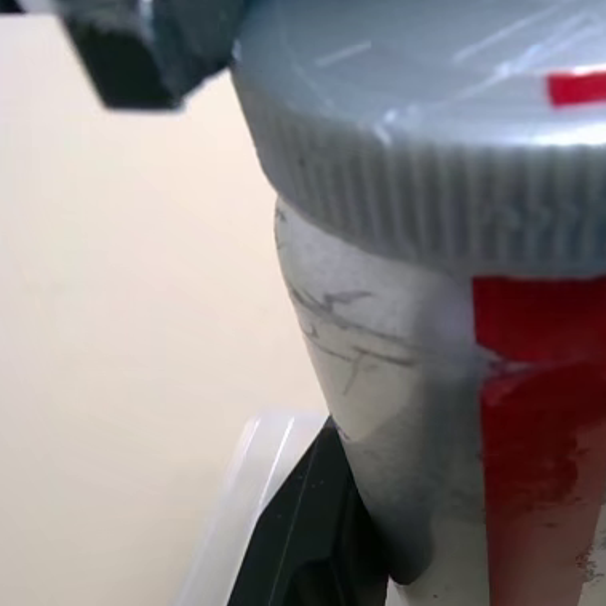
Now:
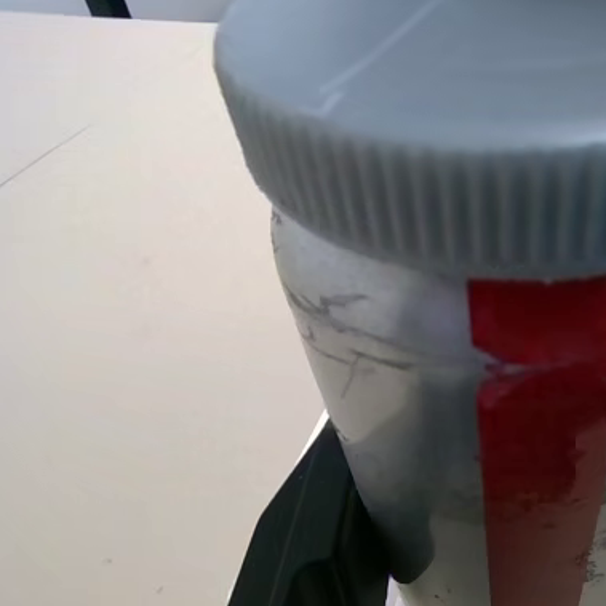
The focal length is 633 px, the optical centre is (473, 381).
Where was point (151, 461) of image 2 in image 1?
[73, 498]
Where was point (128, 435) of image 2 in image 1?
[48, 474]
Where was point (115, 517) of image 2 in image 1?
[42, 561]
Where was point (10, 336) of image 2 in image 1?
out of view
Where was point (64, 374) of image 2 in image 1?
out of view
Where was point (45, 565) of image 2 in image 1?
out of view
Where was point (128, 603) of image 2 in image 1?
out of view
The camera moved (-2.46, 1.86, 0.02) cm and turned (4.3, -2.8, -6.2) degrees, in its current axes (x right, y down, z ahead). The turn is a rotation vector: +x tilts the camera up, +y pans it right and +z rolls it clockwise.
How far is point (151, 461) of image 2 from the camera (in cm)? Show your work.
Match in image 1: (73, 498)
Lens distortion: small
Corrected for the turn = (73, 498) rotated by (-4.3, 2.8, 6.2) degrees = (97, 502)
Shift in x = 97 − 151 = -54 px
Pixels from centre = 97 − 473 = -376 px
Depth = (focal length × move right − pixels from centre × move ahead) ÷ shift = (633 × (-2.46) − (-376) × 0.02) ÷ (-54) = (-1557.18 − (-7.52)) ÷ (-54) = -1549.66 ÷ (-54) = 28.7 cm
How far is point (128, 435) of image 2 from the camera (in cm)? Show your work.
Match in image 1: (48, 474)
Lens distortion: too large to triangulate
Depth ≈ 29.3 cm
